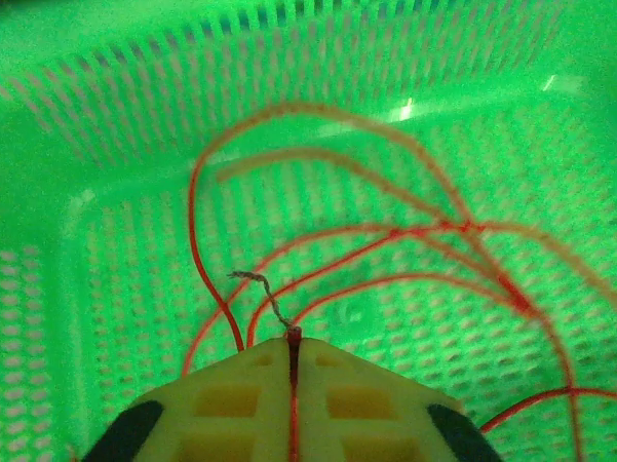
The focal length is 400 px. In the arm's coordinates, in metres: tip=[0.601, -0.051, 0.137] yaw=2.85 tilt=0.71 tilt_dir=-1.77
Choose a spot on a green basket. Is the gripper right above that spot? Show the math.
Green basket: at (100, 82)
Where the gripper would land: (312, 335)
Offset right in the image ≈ -0.085 m
Offset up in the image ≈ 0.103 m
Image right, in the arm's axes = (cos(yaw), sin(yaw)) = (cos(2.85), sin(2.85)) = (-0.958, 0.287)
Image up, in the arm's axes = (-sin(yaw), cos(yaw)) = (-0.287, -0.958)
Move = offset right × image right + offset up × image up = -0.085 × (-0.958, 0.287) + 0.103 × (-0.287, -0.958) = (0.052, -0.123) m
Target = tip + move = (0.601, -0.051) + (0.052, -0.123) = (0.653, -0.174) m
Length of the move = √(0.052² + (-0.123)²) = 0.134 m
Lined up (within 0.02 m)? 0.134 ≥ 0.02, so no
